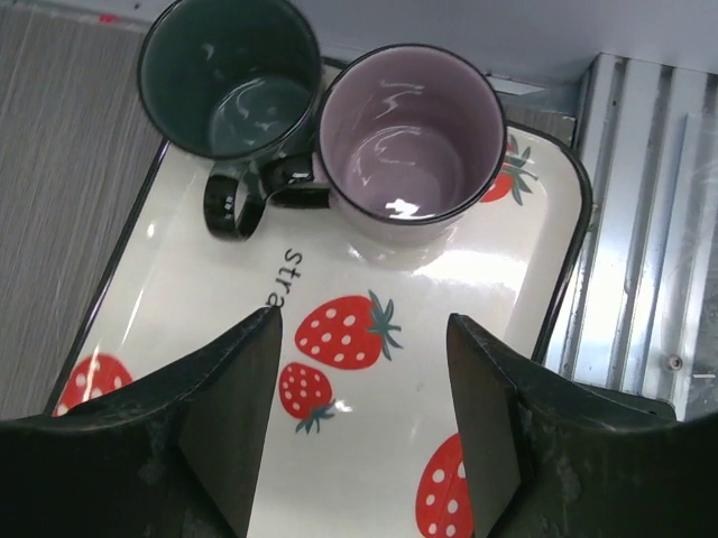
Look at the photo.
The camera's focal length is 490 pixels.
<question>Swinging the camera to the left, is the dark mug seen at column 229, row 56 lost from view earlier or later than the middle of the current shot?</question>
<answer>Later</answer>
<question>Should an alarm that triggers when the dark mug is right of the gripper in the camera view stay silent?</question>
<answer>Yes</answer>
